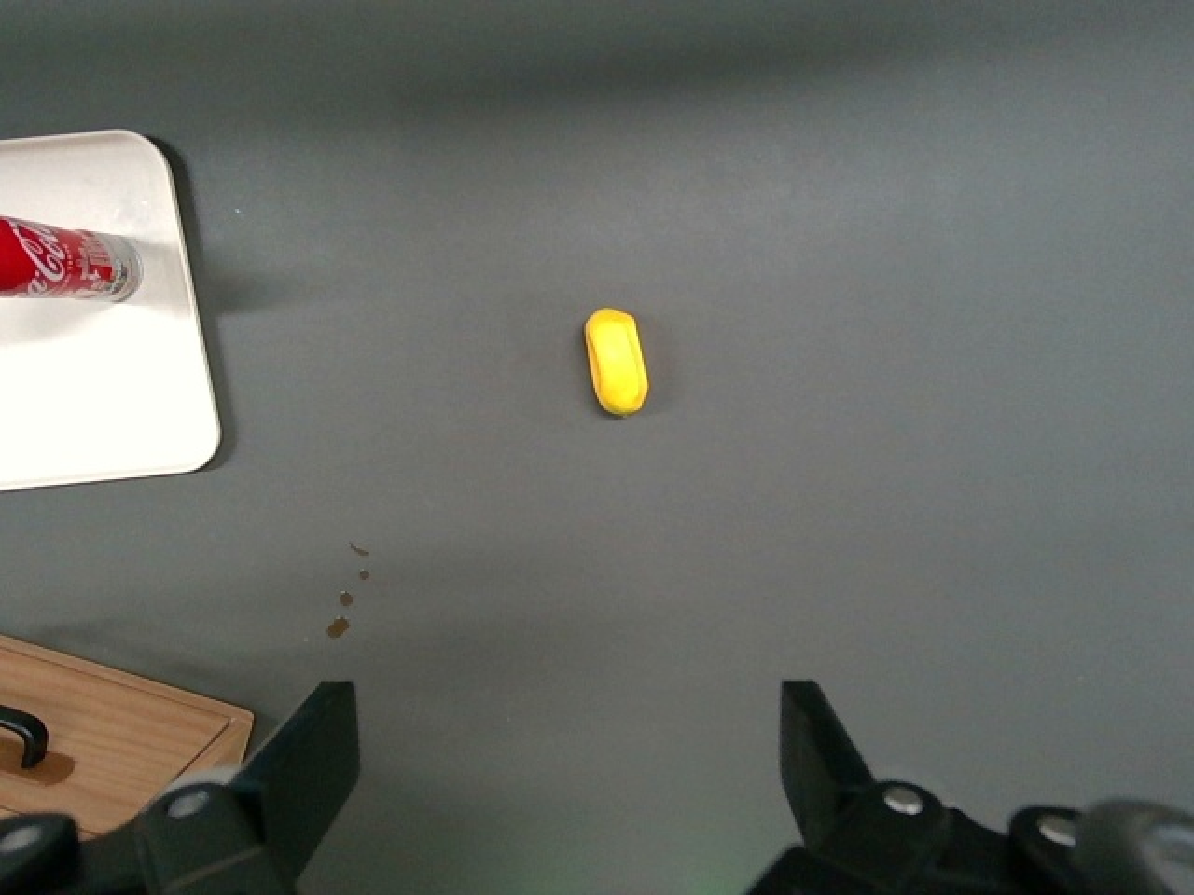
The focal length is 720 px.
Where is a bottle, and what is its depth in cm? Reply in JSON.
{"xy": [66, 256], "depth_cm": 48.8}
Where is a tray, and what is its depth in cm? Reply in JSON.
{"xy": [105, 401], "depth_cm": 58.3}
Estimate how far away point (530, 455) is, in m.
0.599
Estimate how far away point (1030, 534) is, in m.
0.622
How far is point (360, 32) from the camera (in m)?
0.540
